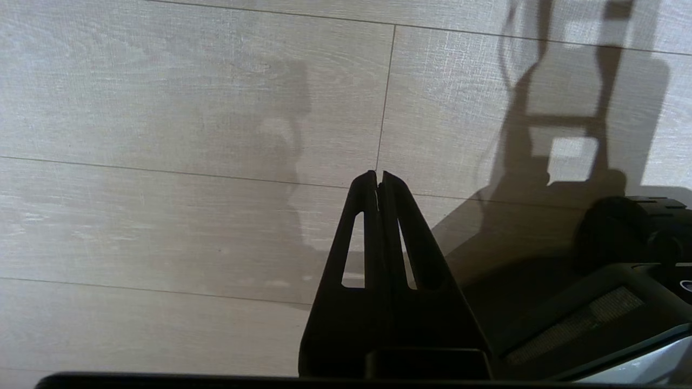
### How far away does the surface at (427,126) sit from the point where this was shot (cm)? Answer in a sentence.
Relative to the camera, the surface at (427,126) sits at a depth of 42.6 cm.

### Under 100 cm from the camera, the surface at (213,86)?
yes

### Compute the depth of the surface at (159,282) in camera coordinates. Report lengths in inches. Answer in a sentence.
Relative to the camera, the surface at (159,282) sits at a depth of 21.1 in.

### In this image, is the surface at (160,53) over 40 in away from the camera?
no

